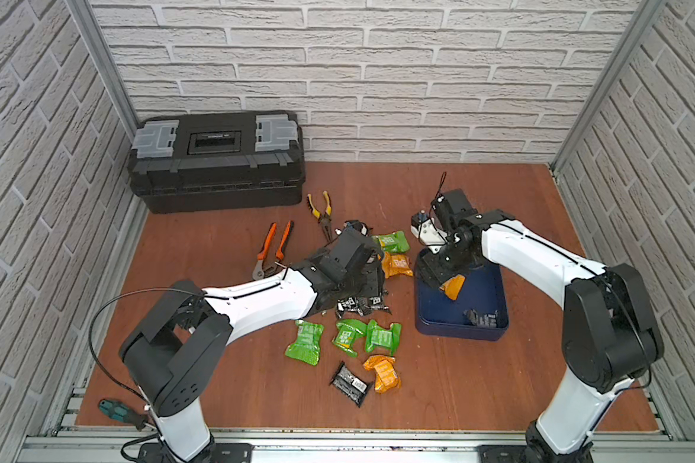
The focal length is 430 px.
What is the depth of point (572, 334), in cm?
51.1
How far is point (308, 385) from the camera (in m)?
0.849
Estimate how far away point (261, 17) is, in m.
0.938
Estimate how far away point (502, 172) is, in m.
1.233
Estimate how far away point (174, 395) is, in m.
0.456
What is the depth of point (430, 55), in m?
1.014
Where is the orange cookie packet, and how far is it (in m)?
(386, 377), 0.843 m
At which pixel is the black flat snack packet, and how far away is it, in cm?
(348, 383), 83.3 cm
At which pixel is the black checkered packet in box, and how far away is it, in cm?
(488, 320), 91.1 cm
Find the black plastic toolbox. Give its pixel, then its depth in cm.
(205, 161), 99.4 cm
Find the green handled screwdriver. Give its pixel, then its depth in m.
(105, 406), 0.793 m
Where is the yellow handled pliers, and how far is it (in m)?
(329, 207), 1.116 m
